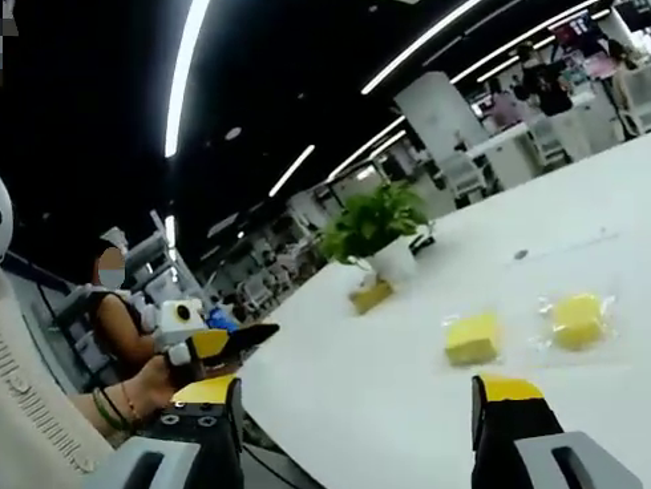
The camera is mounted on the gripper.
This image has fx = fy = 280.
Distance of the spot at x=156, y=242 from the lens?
2214 millimetres
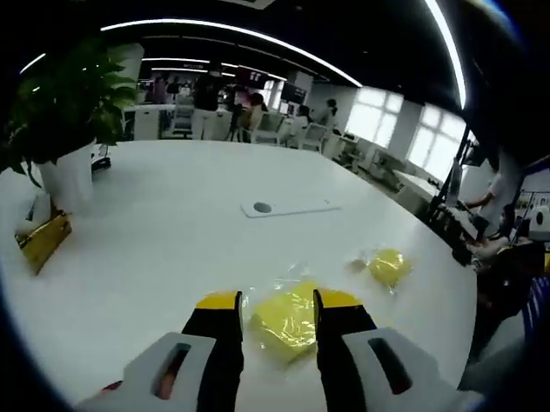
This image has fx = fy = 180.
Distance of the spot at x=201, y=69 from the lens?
4526 millimetres
